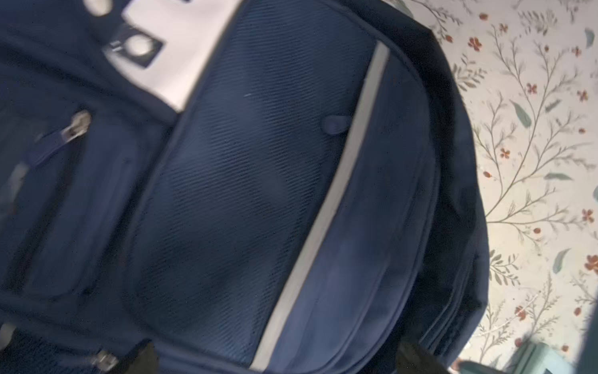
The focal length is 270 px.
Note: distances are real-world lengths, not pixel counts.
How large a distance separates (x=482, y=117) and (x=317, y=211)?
0.814 feet

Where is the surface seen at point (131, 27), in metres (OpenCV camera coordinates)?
(-0.111, -0.098, 0.173)

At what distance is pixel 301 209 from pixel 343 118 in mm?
67

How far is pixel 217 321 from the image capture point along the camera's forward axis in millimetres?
156

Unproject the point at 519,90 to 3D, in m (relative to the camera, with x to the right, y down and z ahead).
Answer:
(0.249, -0.101, 0.334)

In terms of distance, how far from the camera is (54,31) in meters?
0.163

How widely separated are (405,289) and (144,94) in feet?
0.695

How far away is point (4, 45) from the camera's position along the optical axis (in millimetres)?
158

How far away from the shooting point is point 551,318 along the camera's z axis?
278 millimetres

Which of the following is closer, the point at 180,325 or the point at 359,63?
the point at 180,325

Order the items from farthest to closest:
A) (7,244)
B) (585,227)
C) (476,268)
(585,227) > (476,268) > (7,244)

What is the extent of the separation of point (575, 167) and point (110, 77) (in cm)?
45.1

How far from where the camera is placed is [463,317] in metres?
0.194

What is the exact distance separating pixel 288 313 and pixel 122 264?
0.102 meters

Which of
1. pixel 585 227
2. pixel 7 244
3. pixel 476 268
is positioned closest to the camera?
pixel 7 244

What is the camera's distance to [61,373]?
0.163 m

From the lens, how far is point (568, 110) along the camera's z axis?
339mm

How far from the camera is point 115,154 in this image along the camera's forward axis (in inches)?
6.12

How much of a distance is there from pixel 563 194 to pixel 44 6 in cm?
48.5

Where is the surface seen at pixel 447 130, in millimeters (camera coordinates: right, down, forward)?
(107, -38, 209)

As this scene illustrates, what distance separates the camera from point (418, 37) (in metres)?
0.225

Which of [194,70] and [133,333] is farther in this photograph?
[194,70]

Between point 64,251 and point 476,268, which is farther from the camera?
point 476,268
